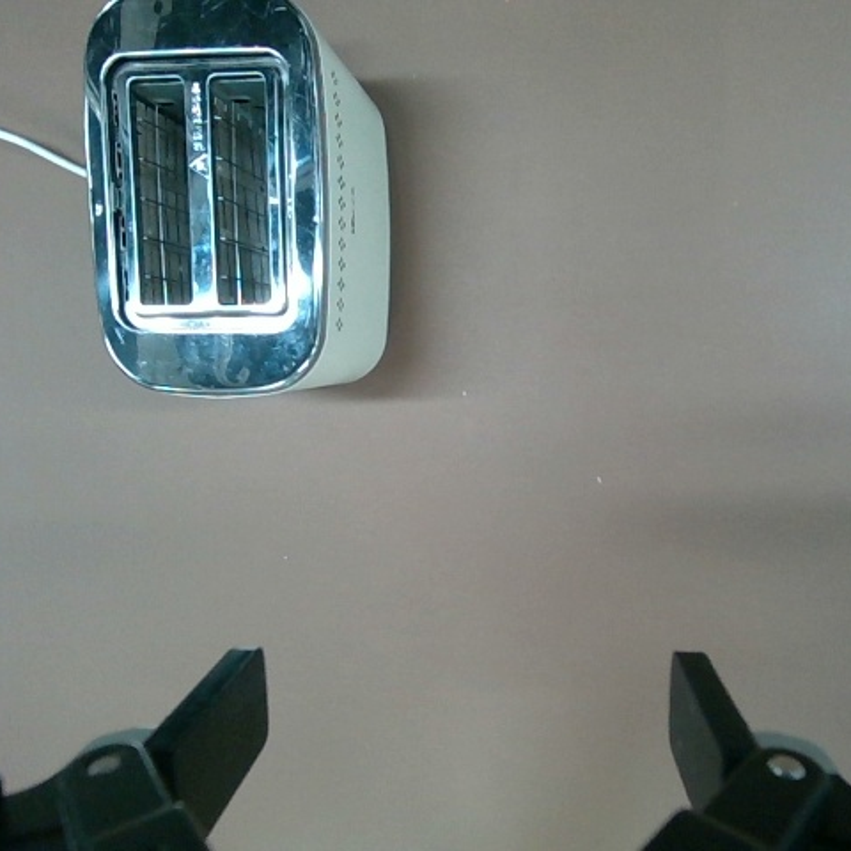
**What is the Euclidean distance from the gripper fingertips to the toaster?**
414 mm

